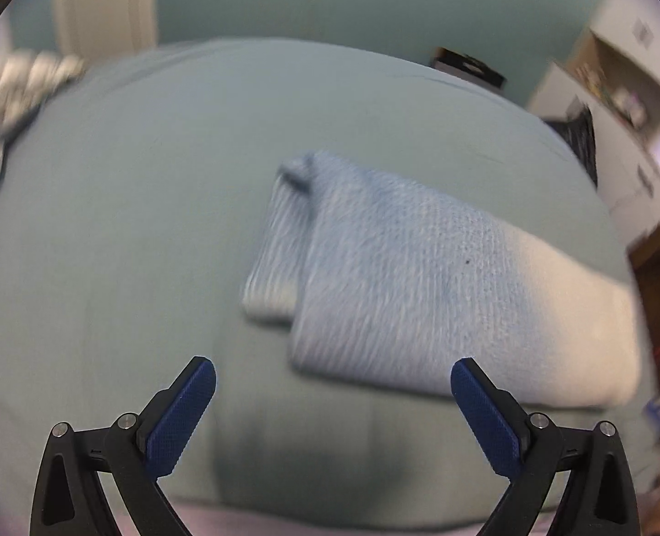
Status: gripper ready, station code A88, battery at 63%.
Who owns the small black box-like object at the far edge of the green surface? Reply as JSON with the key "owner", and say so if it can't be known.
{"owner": "can't tell from the photo"}
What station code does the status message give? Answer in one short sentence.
The station code is A88.
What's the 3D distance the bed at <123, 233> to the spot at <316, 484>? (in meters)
Approximately 0.292 metres
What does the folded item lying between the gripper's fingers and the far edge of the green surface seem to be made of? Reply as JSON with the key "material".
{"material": "knitted fabric"}
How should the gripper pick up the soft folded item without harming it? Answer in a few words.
Pinch a fold gently, lift slowly
